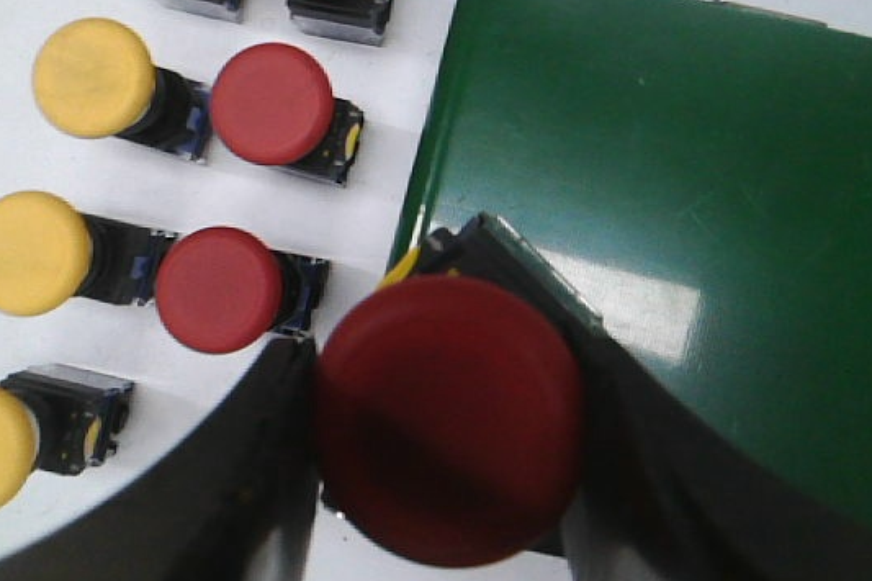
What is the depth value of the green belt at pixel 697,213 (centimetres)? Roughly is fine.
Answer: about 24 cm
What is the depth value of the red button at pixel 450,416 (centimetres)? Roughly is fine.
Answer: about 11 cm
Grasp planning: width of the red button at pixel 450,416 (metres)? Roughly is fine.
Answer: about 0.04 m
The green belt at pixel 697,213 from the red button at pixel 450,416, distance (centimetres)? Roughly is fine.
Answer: about 16 cm
